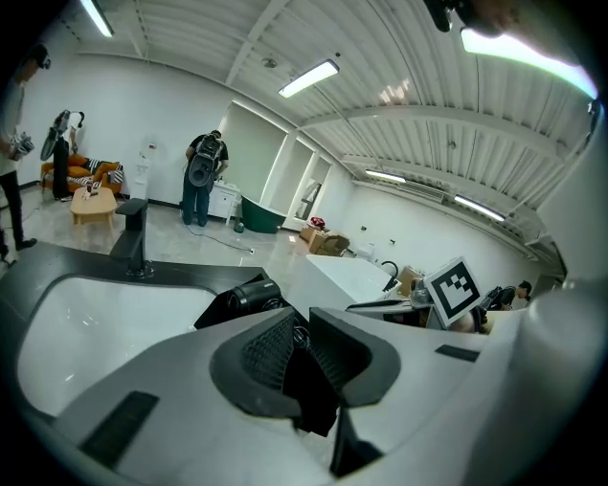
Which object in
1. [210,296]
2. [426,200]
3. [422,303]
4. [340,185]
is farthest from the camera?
[340,185]

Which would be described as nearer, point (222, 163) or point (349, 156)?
point (222, 163)

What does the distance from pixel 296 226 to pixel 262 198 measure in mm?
1499

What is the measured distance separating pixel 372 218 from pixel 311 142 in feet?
10.569

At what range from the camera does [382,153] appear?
9.692 feet

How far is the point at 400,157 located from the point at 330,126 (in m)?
1.783

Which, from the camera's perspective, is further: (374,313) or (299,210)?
(299,210)

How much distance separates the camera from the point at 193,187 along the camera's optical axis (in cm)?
188.1

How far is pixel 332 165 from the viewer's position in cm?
439.5

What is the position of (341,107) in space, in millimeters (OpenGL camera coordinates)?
(688, 2445, -1984)

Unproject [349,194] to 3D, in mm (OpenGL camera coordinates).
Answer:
(1815, 1901, -5397)

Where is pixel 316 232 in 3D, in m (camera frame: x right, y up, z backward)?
(0.304, 0.246, -3.516)

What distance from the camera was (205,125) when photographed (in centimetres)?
202.8

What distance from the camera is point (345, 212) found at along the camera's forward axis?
5607 mm

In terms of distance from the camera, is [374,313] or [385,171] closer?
[374,313]

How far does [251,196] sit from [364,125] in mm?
3042

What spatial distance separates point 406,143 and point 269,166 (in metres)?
3.154

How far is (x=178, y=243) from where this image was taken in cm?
154.0

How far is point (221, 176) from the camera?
278.5 centimetres

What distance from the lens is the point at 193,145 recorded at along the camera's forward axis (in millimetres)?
1609

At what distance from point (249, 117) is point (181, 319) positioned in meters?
3.827

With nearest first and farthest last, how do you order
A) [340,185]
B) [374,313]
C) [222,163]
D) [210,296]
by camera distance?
[374,313], [210,296], [222,163], [340,185]

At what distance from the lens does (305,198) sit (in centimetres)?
464.3
